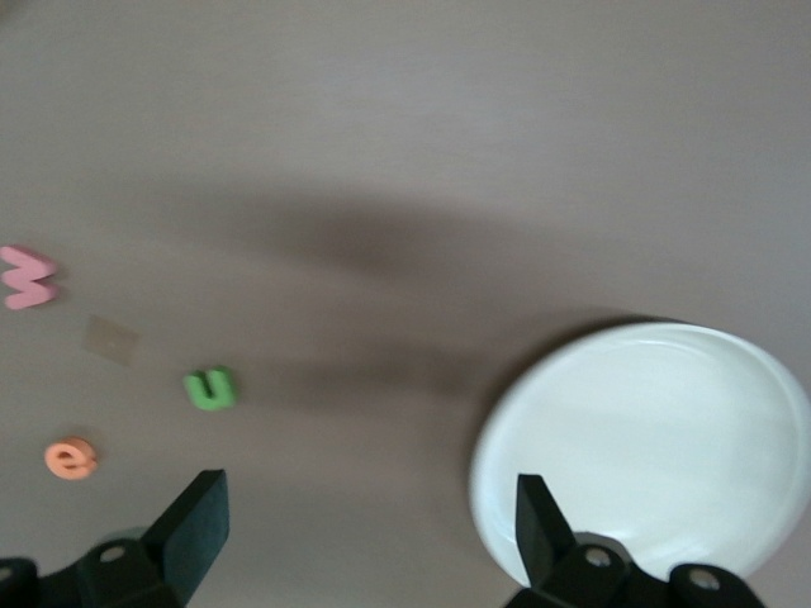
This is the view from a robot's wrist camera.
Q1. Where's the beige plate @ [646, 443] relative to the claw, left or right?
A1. Right

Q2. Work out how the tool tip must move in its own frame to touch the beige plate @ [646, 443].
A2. Right by 16.1 centimetres / down by 4.2 centimetres / forward by 13.5 centimetres

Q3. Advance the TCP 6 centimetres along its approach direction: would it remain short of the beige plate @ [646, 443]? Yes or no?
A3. Yes

